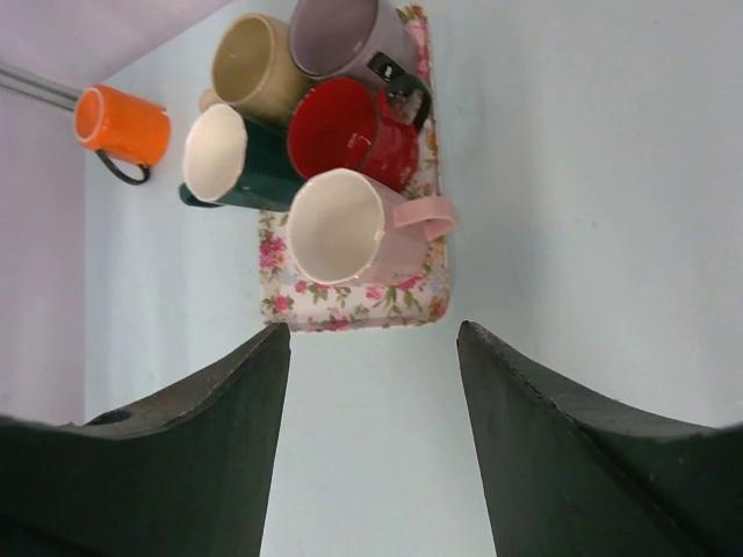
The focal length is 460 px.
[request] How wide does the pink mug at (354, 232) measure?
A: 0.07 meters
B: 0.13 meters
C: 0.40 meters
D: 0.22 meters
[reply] A
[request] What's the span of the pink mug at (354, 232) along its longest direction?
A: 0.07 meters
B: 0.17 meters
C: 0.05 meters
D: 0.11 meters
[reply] D
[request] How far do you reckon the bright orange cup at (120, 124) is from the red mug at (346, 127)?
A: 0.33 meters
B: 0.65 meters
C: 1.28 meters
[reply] A
